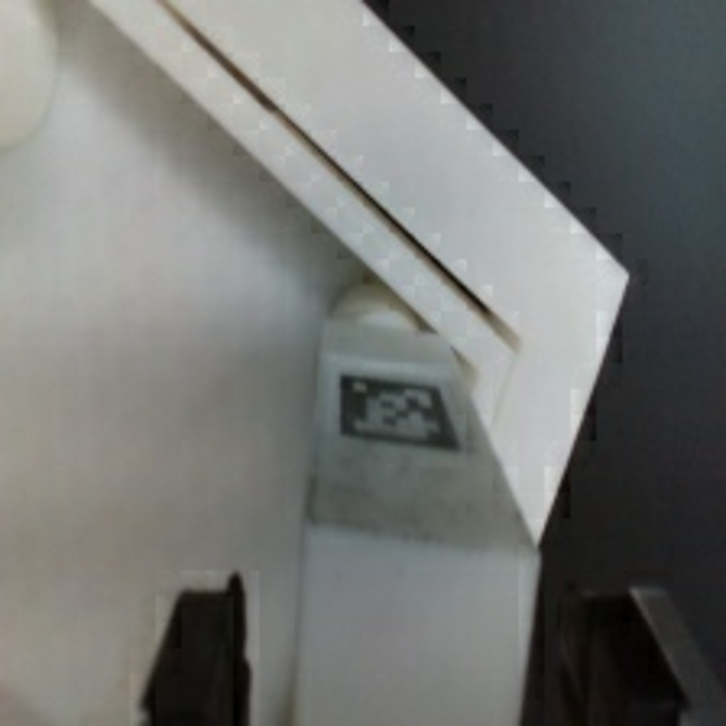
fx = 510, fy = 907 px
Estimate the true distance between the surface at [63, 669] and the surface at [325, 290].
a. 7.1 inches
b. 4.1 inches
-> b
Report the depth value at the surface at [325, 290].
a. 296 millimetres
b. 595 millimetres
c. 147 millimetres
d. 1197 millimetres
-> c
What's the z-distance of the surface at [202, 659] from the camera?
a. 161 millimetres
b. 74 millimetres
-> b
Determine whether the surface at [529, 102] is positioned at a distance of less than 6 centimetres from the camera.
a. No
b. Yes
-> a
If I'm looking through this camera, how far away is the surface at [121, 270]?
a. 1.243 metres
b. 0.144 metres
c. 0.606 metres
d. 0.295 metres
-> b
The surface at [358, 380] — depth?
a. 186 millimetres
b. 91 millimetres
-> b
